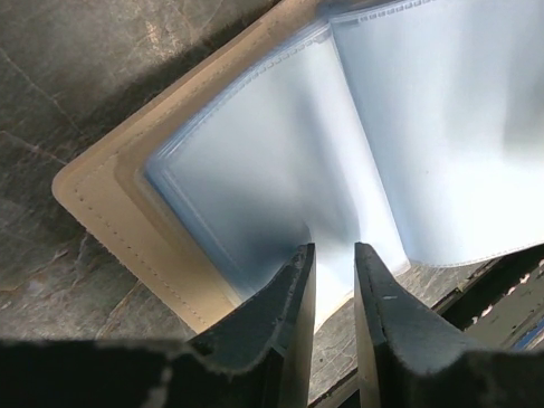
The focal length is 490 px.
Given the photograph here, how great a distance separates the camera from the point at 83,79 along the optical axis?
4.08 inches

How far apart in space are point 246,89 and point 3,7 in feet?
0.157

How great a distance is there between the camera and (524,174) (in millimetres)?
139

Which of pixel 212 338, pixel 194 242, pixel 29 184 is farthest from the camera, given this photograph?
pixel 194 242

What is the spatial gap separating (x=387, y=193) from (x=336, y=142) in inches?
1.21

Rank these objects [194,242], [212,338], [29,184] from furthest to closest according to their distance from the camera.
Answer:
1. [194,242]
2. [29,184]
3. [212,338]

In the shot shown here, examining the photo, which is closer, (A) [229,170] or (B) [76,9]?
(B) [76,9]

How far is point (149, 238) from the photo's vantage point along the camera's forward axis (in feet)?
0.403

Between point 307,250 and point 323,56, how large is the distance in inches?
2.05

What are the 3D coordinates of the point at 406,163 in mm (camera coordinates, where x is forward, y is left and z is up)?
(140, -40, 12)

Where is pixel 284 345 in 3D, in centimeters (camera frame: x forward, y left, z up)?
(7.6, -0.2, -2.2)

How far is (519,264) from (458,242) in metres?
0.129

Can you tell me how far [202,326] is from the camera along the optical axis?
14.5cm

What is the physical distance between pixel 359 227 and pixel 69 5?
0.100 meters

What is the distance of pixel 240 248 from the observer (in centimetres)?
13.5

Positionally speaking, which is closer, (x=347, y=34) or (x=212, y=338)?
(x=212, y=338)

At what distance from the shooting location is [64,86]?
0.337 feet

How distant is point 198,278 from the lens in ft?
0.445

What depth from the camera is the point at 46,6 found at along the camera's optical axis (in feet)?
0.313

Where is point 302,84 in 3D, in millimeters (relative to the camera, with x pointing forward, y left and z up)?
(121, -8, 30)

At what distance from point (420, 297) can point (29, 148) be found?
16.3 cm

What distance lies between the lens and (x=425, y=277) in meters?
0.203

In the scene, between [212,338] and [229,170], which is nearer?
[212,338]
